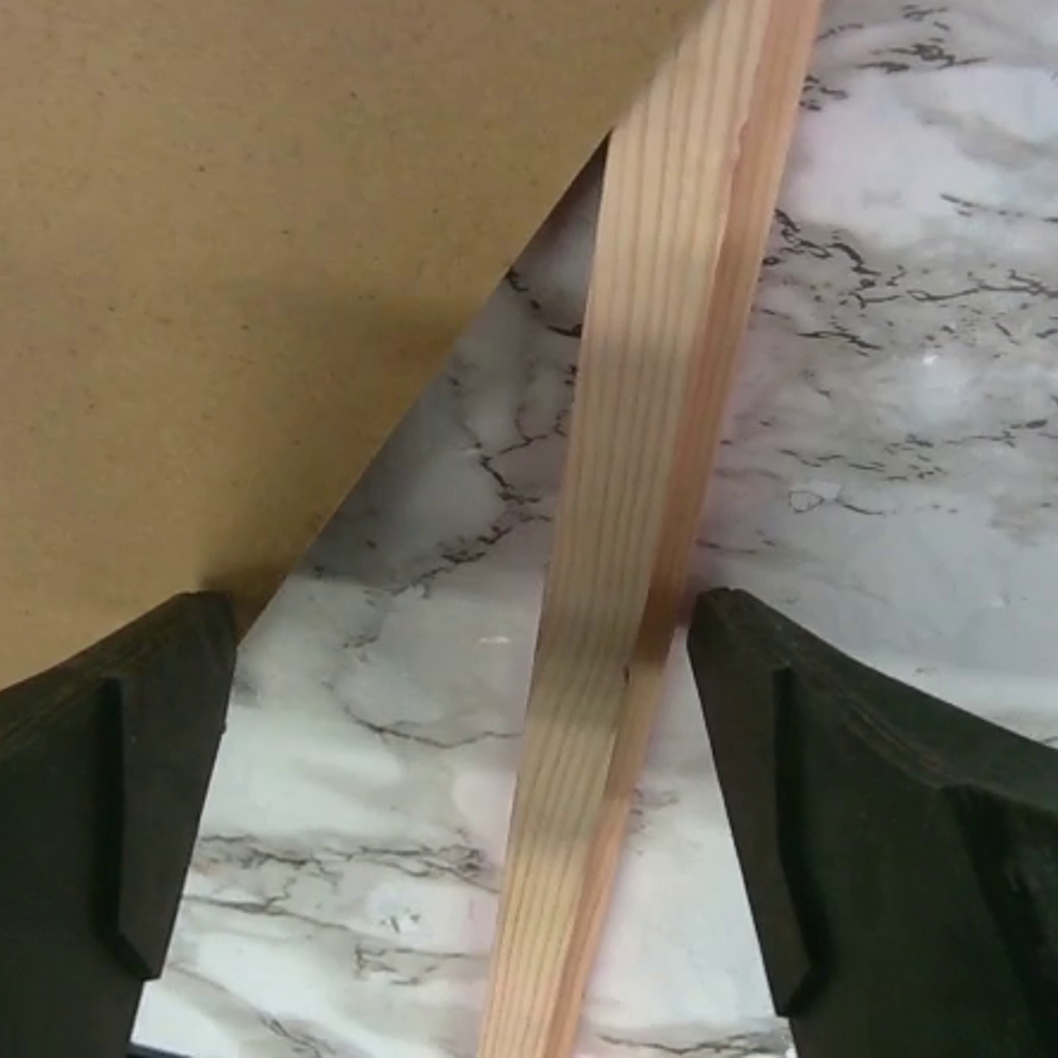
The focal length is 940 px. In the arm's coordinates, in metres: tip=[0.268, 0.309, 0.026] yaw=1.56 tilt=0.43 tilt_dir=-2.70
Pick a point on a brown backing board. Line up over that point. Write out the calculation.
Brown backing board: pixel (127, 210)
Going straight down, the gripper lands at: (478, 578)
Error right in the picture: about -0.041 m
Error up in the picture: about 0.064 m
Picture right, in the arm's axes = (cos(yaw), sin(yaw)) = (cos(1.56), sin(1.56)) = (0.011, 1.000)
Picture up, in the arm's axes = (-sin(yaw), cos(yaw)) = (-1.000, 0.011)
Move = error right * picture right + error up * picture up = -0.041 * (0.011, 1.000) + 0.064 * (-1.000, 0.011) = (-0.064, -0.040) m
Goal = tip + move = (0.268, 0.309) + (-0.064, -0.040) = (0.204, 0.269) m
Distance to move = sqrt((-0.064)^2 + (-0.040)^2) = 0.075 m
Lined up already (within 0.02 m)? 0.075 >= 0.02, so no
